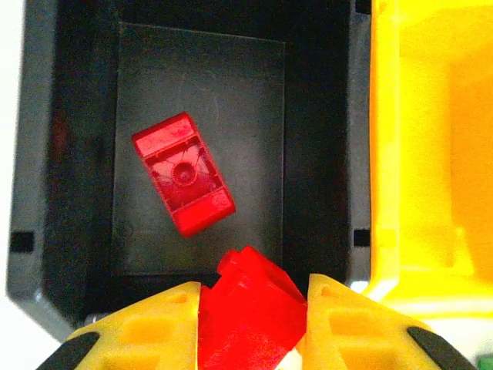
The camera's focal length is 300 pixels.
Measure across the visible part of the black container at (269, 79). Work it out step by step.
True span ~ 11.8 cm
Edge pixels: (15, 169), (367, 169)
Span in pixels = 367 - 15 = 352 px
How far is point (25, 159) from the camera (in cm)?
9.2
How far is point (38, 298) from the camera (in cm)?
9.3
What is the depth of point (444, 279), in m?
0.18
